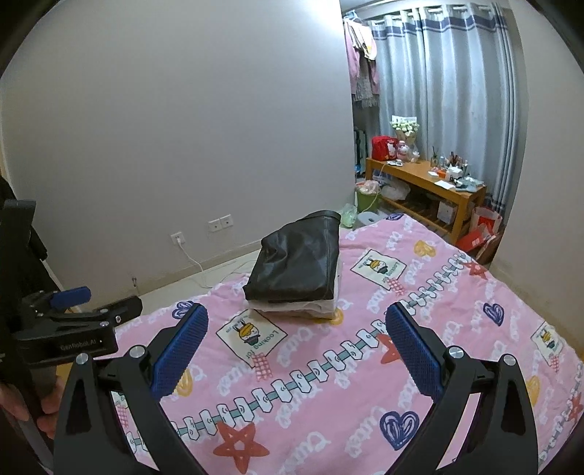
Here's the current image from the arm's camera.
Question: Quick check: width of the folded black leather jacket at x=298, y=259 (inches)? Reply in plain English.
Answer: The width of the folded black leather jacket at x=298, y=259 is 11.1 in.

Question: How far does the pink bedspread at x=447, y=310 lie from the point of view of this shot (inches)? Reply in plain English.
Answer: The pink bedspread at x=447, y=310 has a depth from the camera of 24.6 in.

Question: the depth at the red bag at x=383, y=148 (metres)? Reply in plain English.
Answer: Measured from the camera, the red bag at x=383, y=148 is 1.822 m away.

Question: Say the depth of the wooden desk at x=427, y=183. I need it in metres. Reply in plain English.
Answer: Along the camera's viewing axis, the wooden desk at x=427, y=183 is 1.473 m out.

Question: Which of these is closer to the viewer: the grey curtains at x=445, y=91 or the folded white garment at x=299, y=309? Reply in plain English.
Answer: Between the grey curtains at x=445, y=91 and the folded white garment at x=299, y=309, the lens is nearest to the folded white garment.

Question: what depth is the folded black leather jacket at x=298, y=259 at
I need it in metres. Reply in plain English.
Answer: Along the camera's viewing axis, the folded black leather jacket at x=298, y=259 is 0.753 m out.

